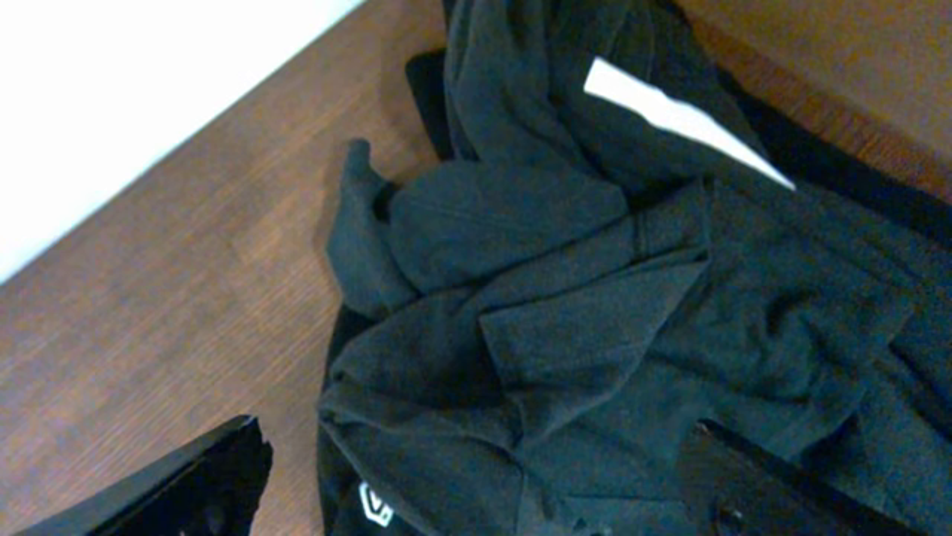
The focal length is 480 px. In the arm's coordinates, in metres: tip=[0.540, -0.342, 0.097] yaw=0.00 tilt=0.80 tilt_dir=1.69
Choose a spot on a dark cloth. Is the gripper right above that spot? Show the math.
Dark cloth: at (613, 292)
Spot straight below the gripper: (495, 446)
Error right in the image ≈ 0.041 m
Error up in the image ≈ 0.050 m
Image right, in the arm's axes = (cos(yaw), sin(yaw)) = (cos(0.00), sin(0.00)) = (1.000, 0.000)
Image up, in the arm's axes = (-sin(yaw), cos(yaw)) = (0.000, 1.000)
Move = error right × image right + error up × image up = 0.041 × (1.000, 0.000) + 0.050 × (0.000, 1.000) = (0.041, 0.050) m
Target = tip + move = (0.540, -0.342) + (0.041, 0.050) = (0.581, -0.292) m
Length of the move = √(0.041² + 0.050²) = 0.065 m
Lined up (within 0.02 m)? 0.065 ≥ 0.02, so no
